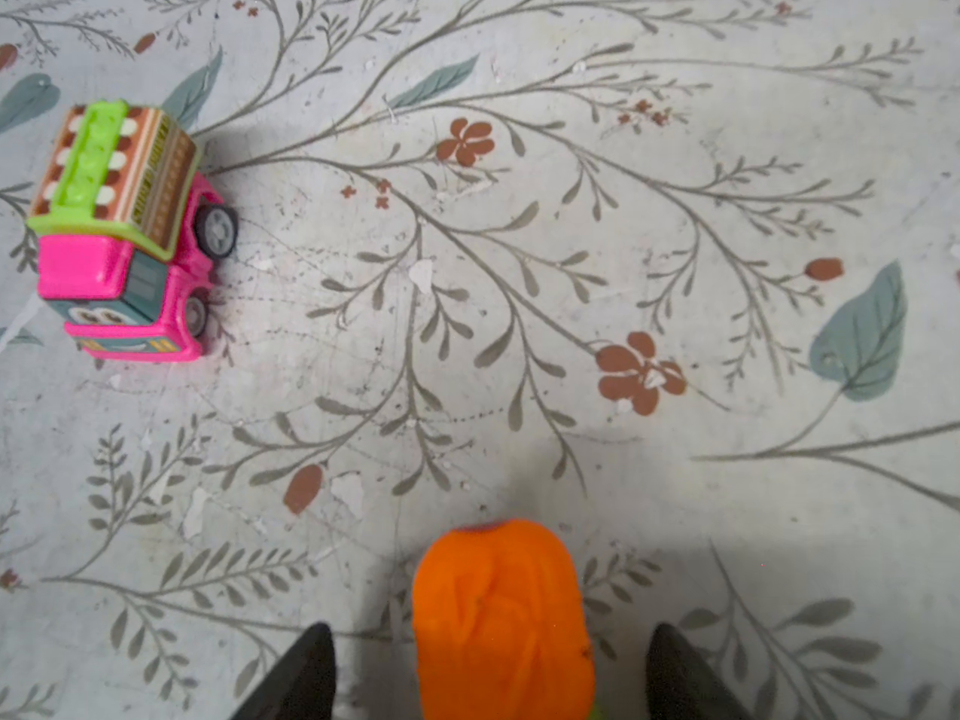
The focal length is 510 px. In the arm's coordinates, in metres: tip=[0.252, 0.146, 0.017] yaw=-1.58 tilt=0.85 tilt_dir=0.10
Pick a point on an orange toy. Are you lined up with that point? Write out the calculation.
Orange toy: at (505, 654)
Going straight down, the gripper lands at: (485, 650)
Offset right in the picture ~ 0.006 m
Offset up in the picture ~ 0.003 m
Picture right, in the arm's axes = (cos(yaw), sin(yaw)) = (cos(-1.58), sin(-1.58)) = (-0.009, -1.000)
Picture up, in the arm's axes = (-sin(yaw), cos(yaw)) = (1.000, -0.009)
Move = offset right * picture right + offset up * picture up = 0.006 * (-0.009, -1.000) + 0.003 * (1.000, -0.009) = (0.003, -0.006) m
Goal = tip + move = (0.252, 0.146) + (0.003, -0.006) = (0.255, 0.140) m
Length of the move = sqrt(0.003**2 + (-0.006)**2) = 0.007 m
Lined up (within 0.02 m)? 0.007 < 0.02, so yes
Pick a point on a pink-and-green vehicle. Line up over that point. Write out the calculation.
Pink-and-green vehicle: at (134, 224)
Going straight down, the gripper lands at: (485, 650)
Offset right in the picture ~ -0.072 m
Offset up in the picture ~ 0.077 m
Picture right, in the arm's axes = (cos(yaw), sin(yaw)) = (cos(-1.58), sin(-1.58)) = (-0.009, -1.000)
Picture up, in the arm's axes = (-sin(yaw), cos(yaw)) = (1.000, -0.009)
Move = offset right * picture right + offset up * picture up = -0.072 * (-0.009, -1.000) + 0.077 * (1.000, -0.009) = (0.078, 0.071) m
Goal = tip + move = (0.252, 0.146) + (0.078, 0.071) = (0.330, 0.217) m
Length of the move = sqrt(0.078**2 + 0.071**2) = 0.105 m
Lined up before moving (within 0.02 m)? 0.105 >= 0.02, so no
